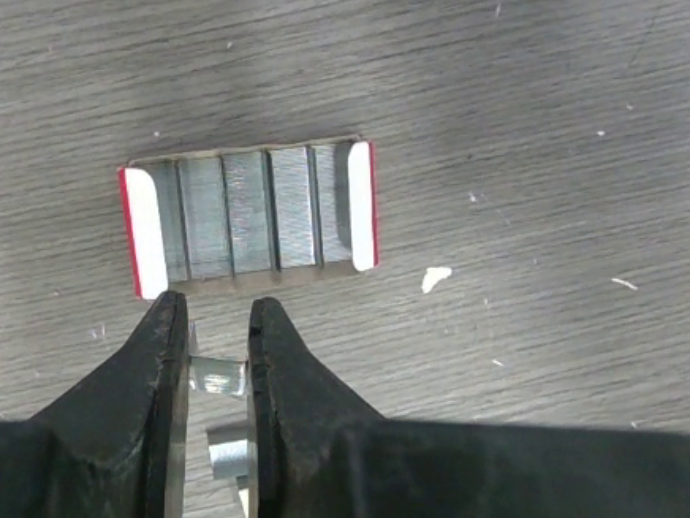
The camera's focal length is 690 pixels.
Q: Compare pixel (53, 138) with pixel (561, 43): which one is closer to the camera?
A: Looks like pixel (53, 138).
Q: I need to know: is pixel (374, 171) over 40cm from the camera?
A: No.
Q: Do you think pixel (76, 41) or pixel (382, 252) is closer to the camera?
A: Pixel (76, 41) is nearer.
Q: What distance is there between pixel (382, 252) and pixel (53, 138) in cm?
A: Straight line: 10.5cm.
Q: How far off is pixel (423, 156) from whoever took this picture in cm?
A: About 21.4cm from the camera.
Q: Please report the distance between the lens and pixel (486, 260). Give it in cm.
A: The depth is 22.8cm.
